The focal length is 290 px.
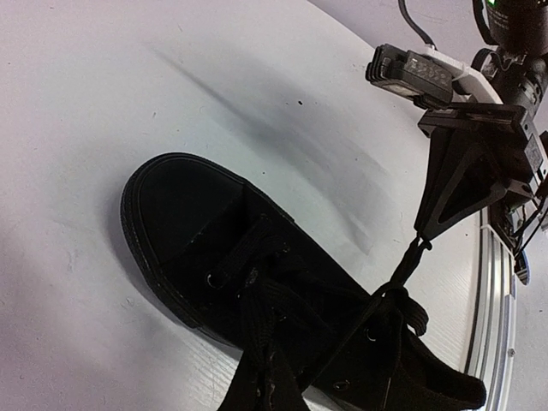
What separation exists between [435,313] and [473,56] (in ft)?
1.644

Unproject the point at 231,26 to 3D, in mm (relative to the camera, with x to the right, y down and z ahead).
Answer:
(-46, -226, 332)

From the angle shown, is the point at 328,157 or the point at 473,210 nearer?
the point at 473,210

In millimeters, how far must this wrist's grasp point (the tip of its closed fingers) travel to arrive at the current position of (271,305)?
35

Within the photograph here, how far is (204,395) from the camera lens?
0.439ft

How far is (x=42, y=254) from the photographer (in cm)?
13.2

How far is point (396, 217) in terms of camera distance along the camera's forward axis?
0.887ft

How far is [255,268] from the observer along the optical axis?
0.134 m

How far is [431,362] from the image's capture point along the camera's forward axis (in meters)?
0.133

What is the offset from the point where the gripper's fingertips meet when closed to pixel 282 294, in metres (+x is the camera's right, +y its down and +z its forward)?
(0.007, -0.009, 0.036)

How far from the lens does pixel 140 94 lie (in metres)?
0.218

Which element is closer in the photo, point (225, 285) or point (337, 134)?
point (225, 285)

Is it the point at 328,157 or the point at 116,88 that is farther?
the point at 328,157

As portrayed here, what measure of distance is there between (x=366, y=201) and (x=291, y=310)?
0.165 m

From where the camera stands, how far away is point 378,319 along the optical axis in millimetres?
126

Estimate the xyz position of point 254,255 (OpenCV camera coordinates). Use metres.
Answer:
(-0.006, 0.026, 0.137)

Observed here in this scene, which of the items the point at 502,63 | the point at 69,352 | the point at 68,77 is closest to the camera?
the point at 69,352

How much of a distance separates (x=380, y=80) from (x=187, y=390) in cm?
20.5

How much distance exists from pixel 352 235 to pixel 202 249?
0.145 m

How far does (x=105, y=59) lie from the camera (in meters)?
0.222

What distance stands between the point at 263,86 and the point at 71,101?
18.6 centimetres

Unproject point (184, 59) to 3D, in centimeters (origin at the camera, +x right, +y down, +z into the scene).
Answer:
(-8.2, -14.1, 26.2)

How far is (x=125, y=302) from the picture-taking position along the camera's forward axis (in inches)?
5.61

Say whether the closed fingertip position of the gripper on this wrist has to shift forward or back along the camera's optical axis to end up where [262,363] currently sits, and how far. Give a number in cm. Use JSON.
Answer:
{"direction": "back", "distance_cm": 1.9}

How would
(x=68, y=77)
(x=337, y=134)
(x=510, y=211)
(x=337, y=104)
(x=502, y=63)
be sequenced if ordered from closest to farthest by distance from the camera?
(x=502, y=63), (x=68, y=77), (x=337, y=134), (x=337, y=104), (x=510, y=211)

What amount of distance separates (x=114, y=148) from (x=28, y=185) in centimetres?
6.7

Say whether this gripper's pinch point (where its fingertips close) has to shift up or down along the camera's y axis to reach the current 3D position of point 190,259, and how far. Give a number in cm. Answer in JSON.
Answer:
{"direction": "up", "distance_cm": 2.5}
